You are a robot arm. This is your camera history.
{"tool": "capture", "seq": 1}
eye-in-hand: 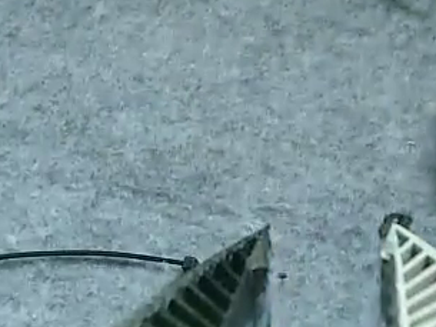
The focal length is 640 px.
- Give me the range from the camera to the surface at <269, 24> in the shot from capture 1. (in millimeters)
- 268 millimeters
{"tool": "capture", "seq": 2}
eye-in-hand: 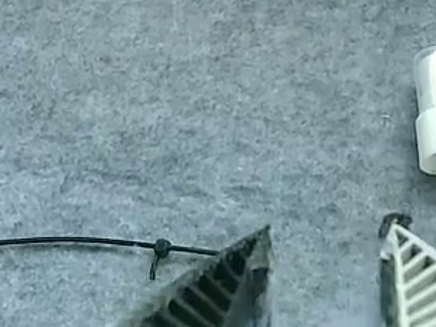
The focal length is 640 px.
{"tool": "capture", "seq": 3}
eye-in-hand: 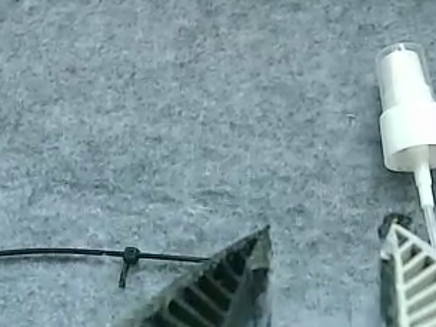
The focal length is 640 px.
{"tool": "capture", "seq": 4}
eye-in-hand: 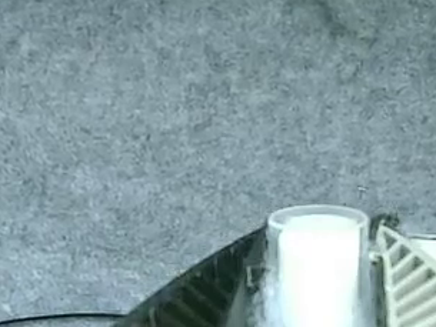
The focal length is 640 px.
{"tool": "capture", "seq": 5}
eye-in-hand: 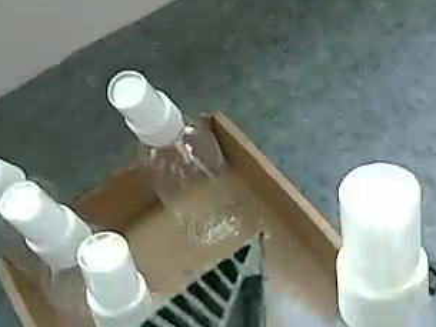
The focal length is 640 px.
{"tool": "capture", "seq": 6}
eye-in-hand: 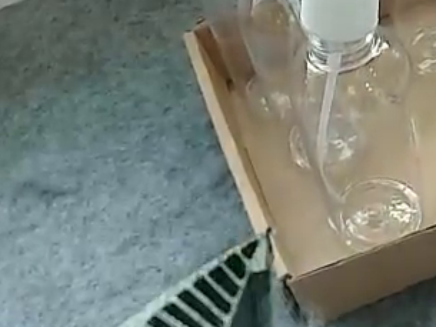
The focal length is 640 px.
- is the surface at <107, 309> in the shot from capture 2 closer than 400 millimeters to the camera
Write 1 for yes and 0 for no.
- 1
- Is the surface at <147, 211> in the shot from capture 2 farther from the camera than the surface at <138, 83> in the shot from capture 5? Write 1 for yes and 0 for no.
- 0
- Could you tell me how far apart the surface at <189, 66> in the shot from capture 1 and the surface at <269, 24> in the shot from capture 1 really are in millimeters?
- 38 millimeters
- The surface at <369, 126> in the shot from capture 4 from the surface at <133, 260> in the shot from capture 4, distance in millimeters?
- 109 millimeters
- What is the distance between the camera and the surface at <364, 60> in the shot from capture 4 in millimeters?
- 246 millimeters
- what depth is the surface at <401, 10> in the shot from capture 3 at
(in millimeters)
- 244 millimeters
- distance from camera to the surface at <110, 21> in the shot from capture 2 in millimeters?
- 271 millimeters
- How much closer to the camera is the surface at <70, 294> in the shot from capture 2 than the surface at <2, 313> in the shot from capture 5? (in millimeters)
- 170 millimeters
